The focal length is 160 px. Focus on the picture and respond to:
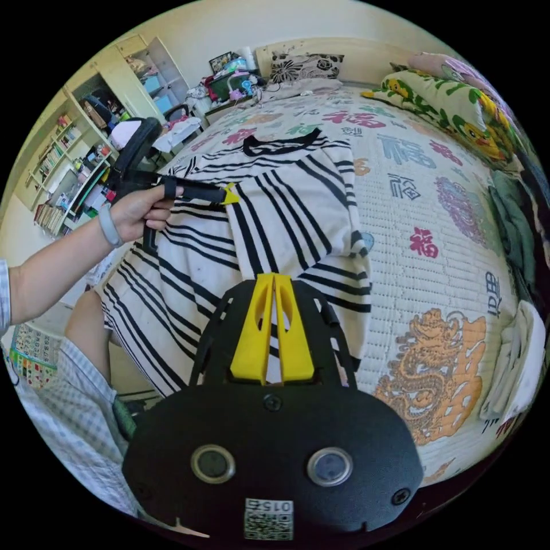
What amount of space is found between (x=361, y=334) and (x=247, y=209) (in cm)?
23.5

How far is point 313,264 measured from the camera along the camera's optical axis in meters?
0.187

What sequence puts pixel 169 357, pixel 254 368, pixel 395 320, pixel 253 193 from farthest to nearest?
pixel 253 193
pixel 169 357
pixel 395 320
pixel 254 368

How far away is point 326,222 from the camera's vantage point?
202 mm

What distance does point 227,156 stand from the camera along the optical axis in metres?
0.357

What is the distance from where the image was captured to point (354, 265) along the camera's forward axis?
174 millimetres

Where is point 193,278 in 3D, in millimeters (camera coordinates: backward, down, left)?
(-223, -3, 124)

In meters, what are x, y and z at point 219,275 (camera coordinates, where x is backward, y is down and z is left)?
(-0.217, -0.008, 0.079)

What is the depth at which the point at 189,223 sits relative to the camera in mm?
277

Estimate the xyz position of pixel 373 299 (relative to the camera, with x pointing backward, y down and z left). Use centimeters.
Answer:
(-15.7, 2.0, -10.5)

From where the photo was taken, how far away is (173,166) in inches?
18.81

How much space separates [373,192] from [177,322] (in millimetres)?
353

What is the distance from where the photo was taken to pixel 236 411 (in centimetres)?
4.2

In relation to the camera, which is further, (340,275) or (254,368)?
(340,275)

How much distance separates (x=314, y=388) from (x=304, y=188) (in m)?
0.261

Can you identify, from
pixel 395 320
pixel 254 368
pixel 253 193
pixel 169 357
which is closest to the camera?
pixel 254 368

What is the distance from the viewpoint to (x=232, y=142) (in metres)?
0.398

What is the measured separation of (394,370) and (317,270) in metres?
0.140

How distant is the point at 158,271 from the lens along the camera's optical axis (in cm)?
26.4

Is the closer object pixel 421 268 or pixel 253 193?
pixel 421 268

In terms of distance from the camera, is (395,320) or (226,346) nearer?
(226,346)

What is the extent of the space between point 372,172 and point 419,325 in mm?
252

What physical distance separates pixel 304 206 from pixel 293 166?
0.113 metres
